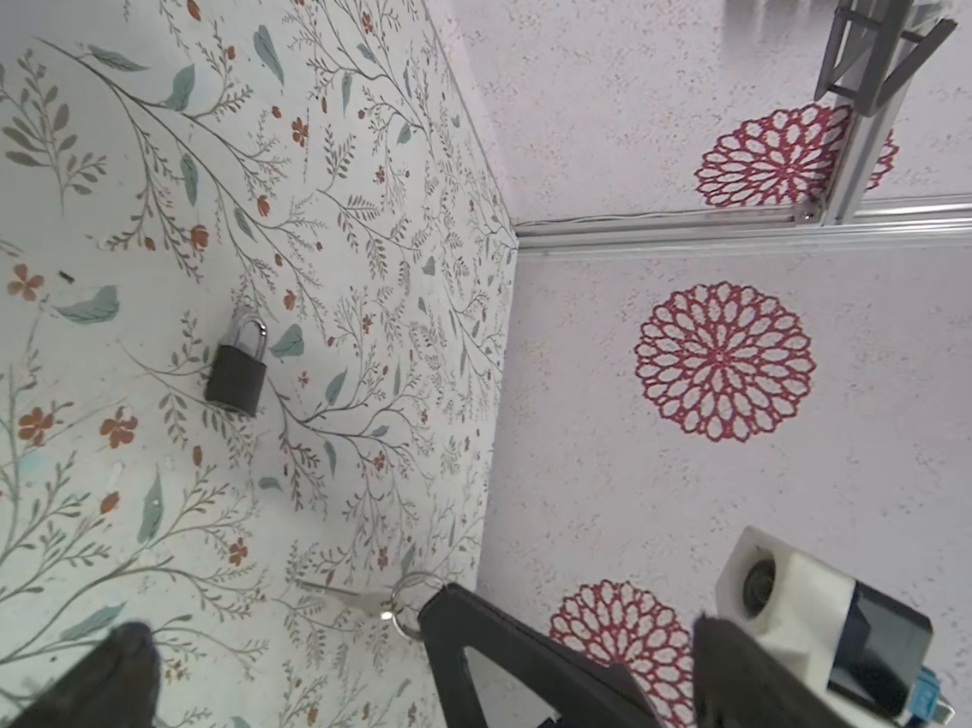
How far to the side of the end effector does the padlock lie in centimetres? left by 9.8
how much further forward from the gripper tips to the padlock
Report lengths in centimetres. 19.8
